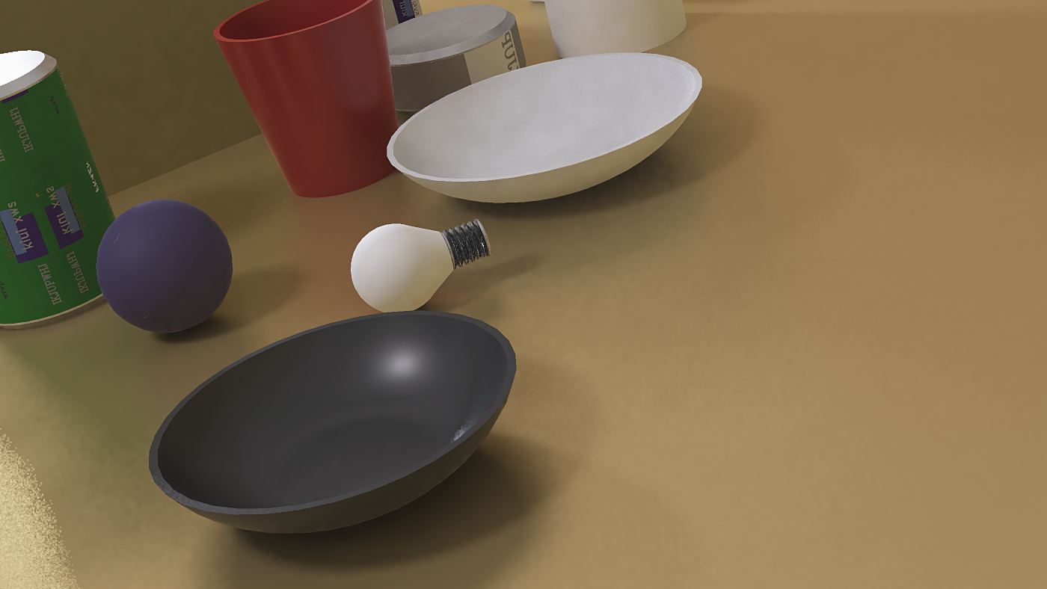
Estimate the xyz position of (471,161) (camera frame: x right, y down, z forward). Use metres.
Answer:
(-0.025, -0.064, 0.780)

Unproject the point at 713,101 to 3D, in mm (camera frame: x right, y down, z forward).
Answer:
(93, -95, 792)

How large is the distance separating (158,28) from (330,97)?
0.500 ft

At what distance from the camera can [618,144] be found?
759 millimetres

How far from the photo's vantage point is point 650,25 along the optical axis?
0.883 metres

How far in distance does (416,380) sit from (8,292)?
0.800 ft

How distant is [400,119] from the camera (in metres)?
0.880

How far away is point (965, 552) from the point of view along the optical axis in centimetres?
43.7

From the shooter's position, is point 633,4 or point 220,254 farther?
point 633,4

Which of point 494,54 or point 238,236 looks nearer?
point 238,236

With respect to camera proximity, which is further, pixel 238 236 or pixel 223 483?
pixel 238 236

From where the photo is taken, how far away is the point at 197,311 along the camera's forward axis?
2.209 feet

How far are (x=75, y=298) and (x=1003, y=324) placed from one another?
0.411 metres

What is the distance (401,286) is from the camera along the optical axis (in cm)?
63.6

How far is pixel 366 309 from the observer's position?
66.9cm

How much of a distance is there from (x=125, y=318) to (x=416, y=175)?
140mm

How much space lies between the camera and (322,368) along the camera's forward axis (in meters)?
0.591
